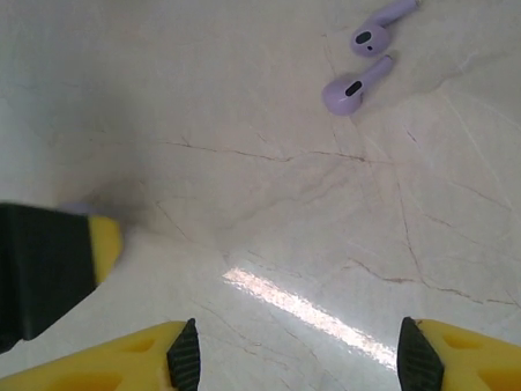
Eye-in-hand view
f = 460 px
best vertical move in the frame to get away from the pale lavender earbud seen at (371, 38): down
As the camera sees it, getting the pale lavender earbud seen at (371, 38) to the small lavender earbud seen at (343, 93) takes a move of 10 millimeters to the left, 20 millimeters down and 8 millimeters forward.
